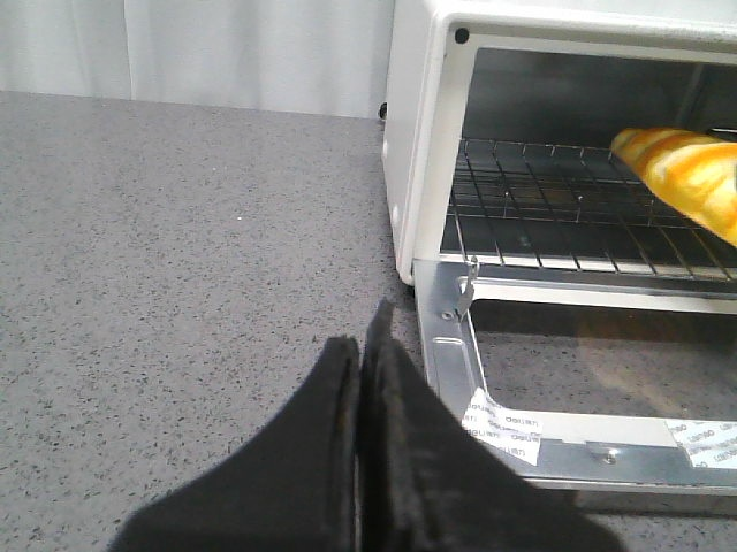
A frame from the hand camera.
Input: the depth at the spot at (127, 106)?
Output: about 0.69 m
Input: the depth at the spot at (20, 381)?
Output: about 0.32 m
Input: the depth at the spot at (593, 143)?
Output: about 0.61 m
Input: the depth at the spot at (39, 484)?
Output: about 0.27 m
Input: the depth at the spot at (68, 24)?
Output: about 0.66 m
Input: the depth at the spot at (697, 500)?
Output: about 0.28 m
